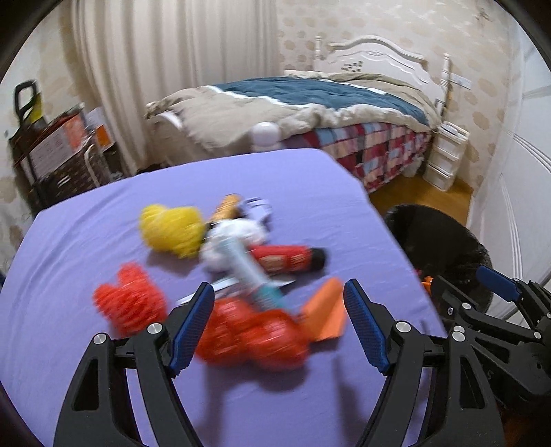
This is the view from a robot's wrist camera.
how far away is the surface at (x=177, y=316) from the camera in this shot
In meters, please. Roughly 0.081 m
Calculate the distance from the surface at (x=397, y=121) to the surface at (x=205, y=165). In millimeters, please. Roughly 891 mm
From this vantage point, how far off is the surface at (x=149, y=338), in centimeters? Roughly 6.2 cm
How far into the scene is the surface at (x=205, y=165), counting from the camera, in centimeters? Roughly 35.2 cm
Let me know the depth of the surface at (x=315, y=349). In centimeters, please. Roughly 13.8 cm
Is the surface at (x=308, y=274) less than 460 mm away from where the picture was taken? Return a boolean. True
